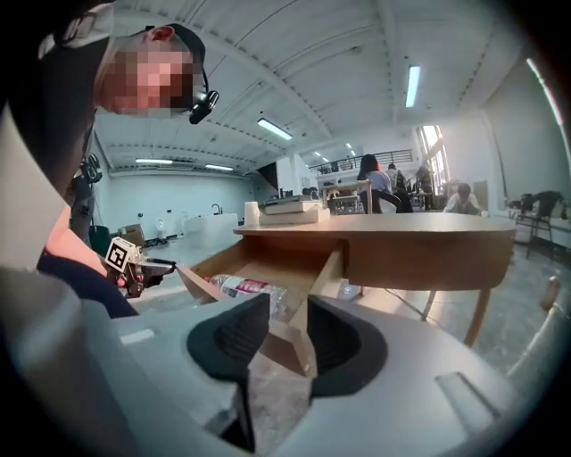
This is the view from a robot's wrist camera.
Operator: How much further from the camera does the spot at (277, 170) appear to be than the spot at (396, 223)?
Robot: 4.97 meters
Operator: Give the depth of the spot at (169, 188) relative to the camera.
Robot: 4.14 meters
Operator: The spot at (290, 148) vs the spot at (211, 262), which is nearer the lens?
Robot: the spot at (211, 262)
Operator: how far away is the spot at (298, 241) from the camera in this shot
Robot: 0.40 meters
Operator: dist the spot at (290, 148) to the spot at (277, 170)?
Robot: 1.06 meters
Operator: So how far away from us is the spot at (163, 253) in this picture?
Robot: 2.02 meters
